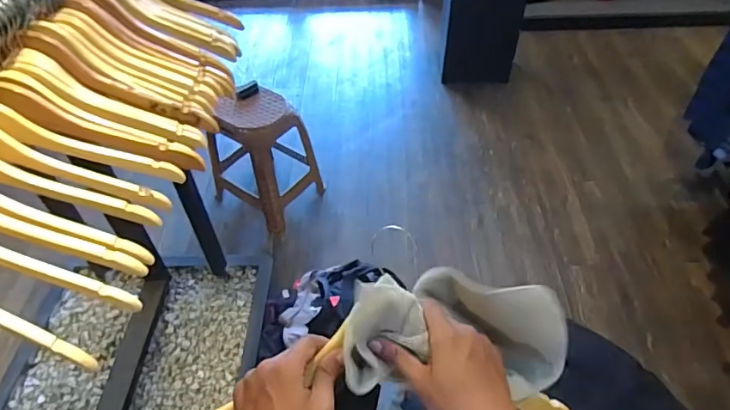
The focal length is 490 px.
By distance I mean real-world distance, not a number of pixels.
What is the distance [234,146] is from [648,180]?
1.801m

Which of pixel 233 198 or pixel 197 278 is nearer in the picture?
pixel 197 278

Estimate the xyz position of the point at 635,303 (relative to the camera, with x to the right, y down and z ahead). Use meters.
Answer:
(0.964, 0.352, 1.740)

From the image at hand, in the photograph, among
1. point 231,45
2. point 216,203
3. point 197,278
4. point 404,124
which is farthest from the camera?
point 404,124

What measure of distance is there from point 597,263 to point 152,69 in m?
1.686

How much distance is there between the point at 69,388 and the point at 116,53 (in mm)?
1196

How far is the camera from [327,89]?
2621 mm

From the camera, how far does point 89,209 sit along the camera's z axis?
630mm

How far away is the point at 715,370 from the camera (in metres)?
1.563

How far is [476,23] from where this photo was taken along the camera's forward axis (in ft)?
8.023

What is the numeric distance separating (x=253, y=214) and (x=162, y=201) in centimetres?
131.7

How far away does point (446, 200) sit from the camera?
2.071m

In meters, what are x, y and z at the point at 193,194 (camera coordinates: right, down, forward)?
(-0.531, -0.032, 1.504)

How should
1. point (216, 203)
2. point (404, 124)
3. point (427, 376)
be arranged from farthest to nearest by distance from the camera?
point (404, 124) > point (216, 203) > point (427, 376)

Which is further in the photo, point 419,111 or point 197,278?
point 419,111

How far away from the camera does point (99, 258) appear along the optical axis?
57.4 cm

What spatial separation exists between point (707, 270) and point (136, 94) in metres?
2.031

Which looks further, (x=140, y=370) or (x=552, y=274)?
(x=552, y=274)

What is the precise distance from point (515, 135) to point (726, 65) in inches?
33.49

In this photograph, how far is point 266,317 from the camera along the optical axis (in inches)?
64.34

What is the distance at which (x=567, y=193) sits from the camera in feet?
6.893

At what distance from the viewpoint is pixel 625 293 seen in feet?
5.792

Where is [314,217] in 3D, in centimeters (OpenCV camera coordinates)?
(-21.3, 5.1, 205.5)
